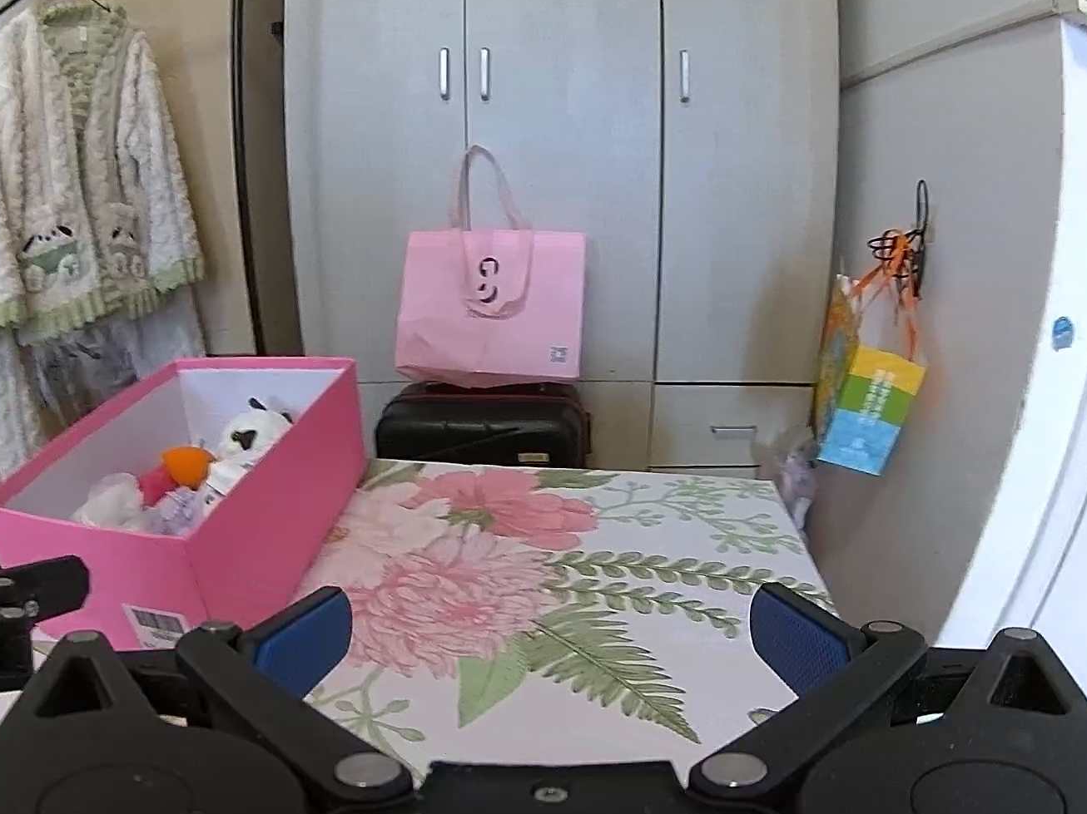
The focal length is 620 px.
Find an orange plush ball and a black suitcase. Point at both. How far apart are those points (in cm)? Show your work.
Orange plush ball: pixel (186, 464), depth ≈ 46.0 cm
Black suitcase: pixel (430, 422), depth ≈ 101.5 cm
Offset across the image ≈ 12.6 cm
Depth offset = 101.5 - 46.0 = 55.5 cm
Distance = √(offset across the image² + depth offset²) = √(12.6² + 55.5²) = 56.9 cm
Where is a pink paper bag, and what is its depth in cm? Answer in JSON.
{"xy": [490, 303], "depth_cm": 102.1}
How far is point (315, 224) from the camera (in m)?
1.068
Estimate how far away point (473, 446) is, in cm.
101.7
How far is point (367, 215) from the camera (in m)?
1.064
